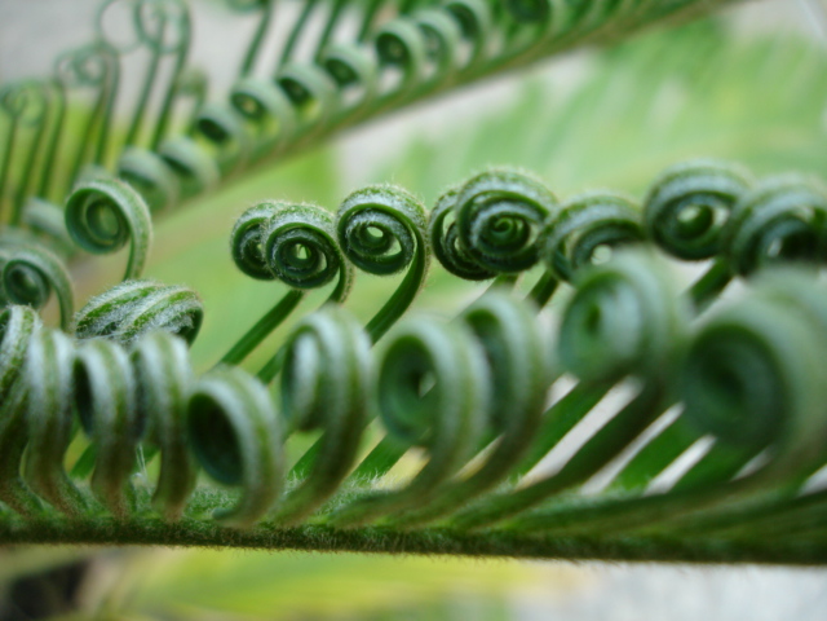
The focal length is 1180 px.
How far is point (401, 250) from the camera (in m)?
0.127
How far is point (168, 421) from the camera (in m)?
0.111
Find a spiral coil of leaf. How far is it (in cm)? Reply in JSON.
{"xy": [286, 261], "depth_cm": 13.0}
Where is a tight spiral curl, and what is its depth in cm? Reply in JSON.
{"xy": [385, 243], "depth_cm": 12.6}
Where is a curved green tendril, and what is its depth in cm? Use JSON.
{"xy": [324, 404], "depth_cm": 10.7}
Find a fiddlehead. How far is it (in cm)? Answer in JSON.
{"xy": [605, 352], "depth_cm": 9.9}
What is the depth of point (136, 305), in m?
0.128
